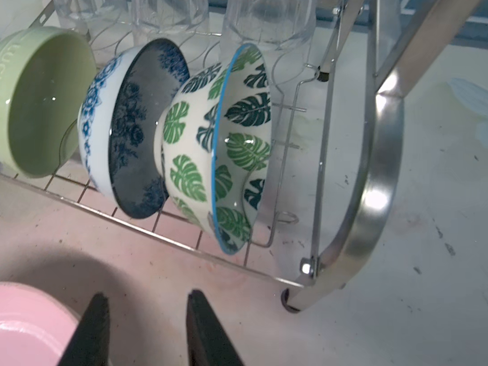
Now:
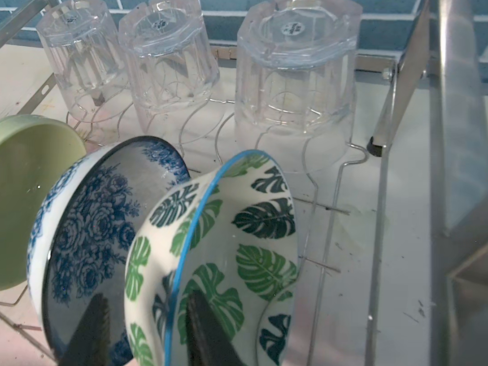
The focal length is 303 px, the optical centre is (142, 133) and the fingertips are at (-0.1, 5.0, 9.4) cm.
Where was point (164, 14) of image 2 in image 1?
out of view
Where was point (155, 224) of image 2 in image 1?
[189, 91]
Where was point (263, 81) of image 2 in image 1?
[250, 6]
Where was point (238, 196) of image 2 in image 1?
[232, 91]
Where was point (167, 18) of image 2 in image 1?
out of view
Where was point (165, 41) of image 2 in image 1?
out of view
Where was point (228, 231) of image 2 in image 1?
[223, 120]
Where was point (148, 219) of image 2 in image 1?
[180, 91]
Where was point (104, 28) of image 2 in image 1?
out of view
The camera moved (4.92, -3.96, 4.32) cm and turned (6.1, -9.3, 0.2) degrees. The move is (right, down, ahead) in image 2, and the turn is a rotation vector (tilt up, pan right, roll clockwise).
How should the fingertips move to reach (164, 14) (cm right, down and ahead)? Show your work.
In image 1: out of view, so can't triangulate
Depth by eye ≈ 23.3 cm
Right of the camera ≈ 1.7 cm
Down from the camera ≈ -8.6 cm
Offset = (right, down, depth) - fingertips = (1.7, -8.6, 23.3) - (-0.1, 5.0, 9.4) = (1.8, -13.6, 13.9) cm
Between the fingers? no
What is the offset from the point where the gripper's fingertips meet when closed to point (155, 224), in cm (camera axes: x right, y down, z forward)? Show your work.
In image 1: (189, 91)
Lens distortion: small, but non-square pixels can throw off triangulation
Depth by eye ≈ 12.7 cm
Right of the camera ≈ 0.5 cm
Down from the camera ≈ 3.5 cm
Offset = (right, down, depth) - fingertips = (0.5, 3.5, 12.7) - (-0.1, 5.0, 9.4) = (0.6, -1.5, 3.3) cm
Between the fingers? no
